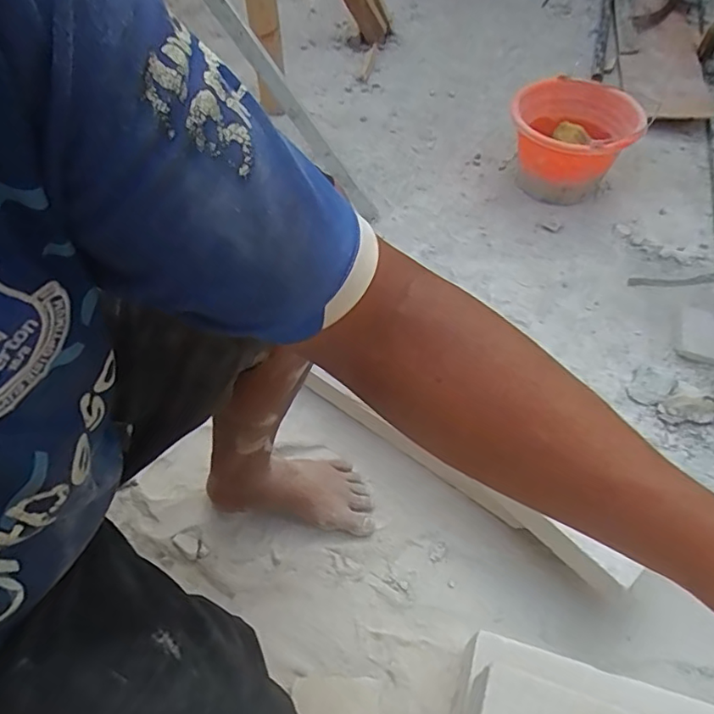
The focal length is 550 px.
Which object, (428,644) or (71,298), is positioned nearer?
(71,298)

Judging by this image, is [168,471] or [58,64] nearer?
[58,64]

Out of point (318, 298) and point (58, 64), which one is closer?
point (58, 64)

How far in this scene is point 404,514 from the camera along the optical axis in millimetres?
761

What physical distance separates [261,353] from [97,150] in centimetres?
27.5

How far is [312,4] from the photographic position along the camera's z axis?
2038 mm

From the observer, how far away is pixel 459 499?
30.22 inches

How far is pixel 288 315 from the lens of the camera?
265 millimetres

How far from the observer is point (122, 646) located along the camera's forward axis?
1.140ft

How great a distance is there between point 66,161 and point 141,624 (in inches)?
12.05

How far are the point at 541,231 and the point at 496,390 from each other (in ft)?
3.028

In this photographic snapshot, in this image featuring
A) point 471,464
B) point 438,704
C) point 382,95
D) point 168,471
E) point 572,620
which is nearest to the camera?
point 471,464

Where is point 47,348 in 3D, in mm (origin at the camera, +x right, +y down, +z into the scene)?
(-147, -4, 260)

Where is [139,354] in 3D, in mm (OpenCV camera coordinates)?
(-171, -2, 429)

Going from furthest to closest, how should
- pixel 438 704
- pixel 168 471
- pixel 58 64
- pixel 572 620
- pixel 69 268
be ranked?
1. pixel 168 471
2. pixel 572 620
3. pixel 438 704
4. pixel 69 268
5. pixel 58 64

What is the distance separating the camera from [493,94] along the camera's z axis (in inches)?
56.43

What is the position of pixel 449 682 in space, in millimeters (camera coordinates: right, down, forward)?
(105, 369, 622)

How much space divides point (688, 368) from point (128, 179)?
93.8 cm

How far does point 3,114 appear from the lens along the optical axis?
0.178 m

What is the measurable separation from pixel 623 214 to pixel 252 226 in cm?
111.7

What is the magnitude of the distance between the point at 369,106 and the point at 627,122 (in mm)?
683

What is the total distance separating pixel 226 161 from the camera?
22.4 cm

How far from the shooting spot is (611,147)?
105.9 centimetres
